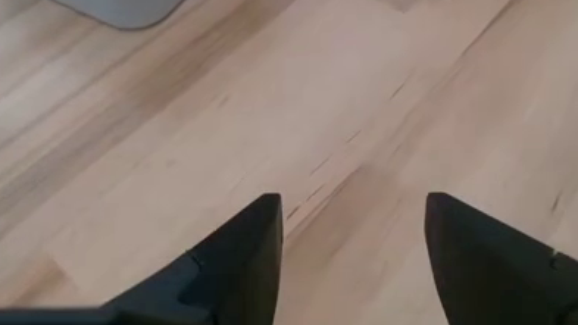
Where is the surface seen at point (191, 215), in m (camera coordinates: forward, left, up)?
(0.242, 0.048, -0.026)

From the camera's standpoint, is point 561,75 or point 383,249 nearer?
point 383,249

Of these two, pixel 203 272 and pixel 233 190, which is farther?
pixel 233 190

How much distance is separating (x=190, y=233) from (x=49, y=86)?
139mm

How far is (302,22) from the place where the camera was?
30.2 centimetres

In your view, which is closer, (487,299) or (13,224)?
(487,299)

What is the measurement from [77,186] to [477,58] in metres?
0.236

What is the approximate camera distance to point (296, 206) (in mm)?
239

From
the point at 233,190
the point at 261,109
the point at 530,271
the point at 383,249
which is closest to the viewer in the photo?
the point at 530,271

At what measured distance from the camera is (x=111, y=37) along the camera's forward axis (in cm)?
31.1

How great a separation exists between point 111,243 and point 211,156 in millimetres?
65

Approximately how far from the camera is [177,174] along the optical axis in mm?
254

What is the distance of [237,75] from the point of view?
0.285m

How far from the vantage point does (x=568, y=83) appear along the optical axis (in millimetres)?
261

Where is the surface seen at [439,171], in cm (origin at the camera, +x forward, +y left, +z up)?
(24.1, -7.7, -0.4)

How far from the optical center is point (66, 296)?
0.227m

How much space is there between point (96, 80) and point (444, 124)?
207 mm

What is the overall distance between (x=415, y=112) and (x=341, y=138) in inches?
1.75

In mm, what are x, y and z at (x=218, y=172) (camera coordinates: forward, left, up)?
(252, 37, -5)

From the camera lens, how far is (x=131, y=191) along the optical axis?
0.251m

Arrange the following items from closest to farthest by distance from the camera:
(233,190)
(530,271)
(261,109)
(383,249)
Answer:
(530,271)
(383,249)
(233,190)
(261,109)

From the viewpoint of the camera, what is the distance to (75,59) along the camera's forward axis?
0.994 ft

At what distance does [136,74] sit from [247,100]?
0.074 meters
